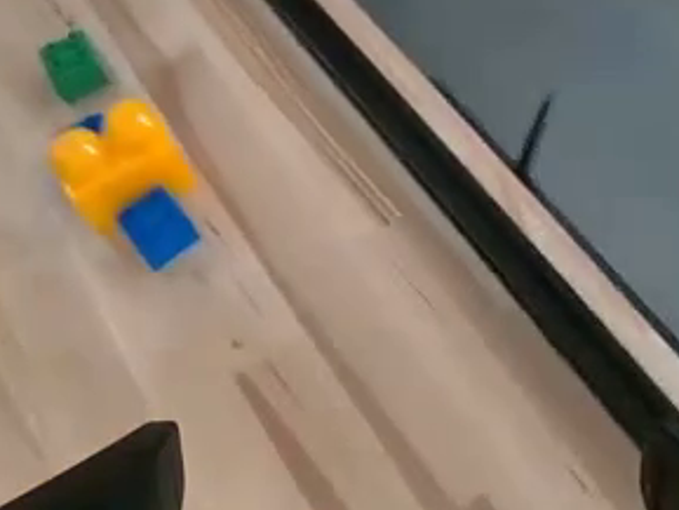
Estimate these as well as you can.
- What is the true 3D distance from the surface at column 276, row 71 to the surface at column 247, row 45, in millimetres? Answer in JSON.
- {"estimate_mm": 31}
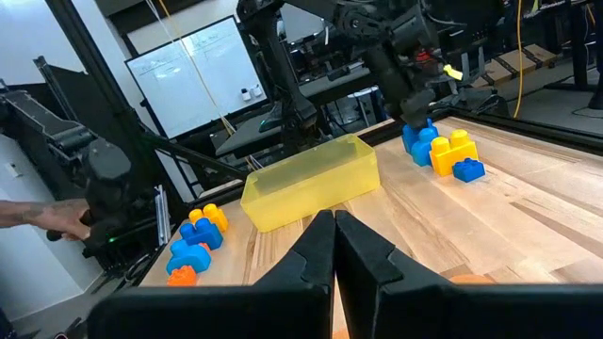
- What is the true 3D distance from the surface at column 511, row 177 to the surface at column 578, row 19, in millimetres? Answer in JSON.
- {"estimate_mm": 3440}
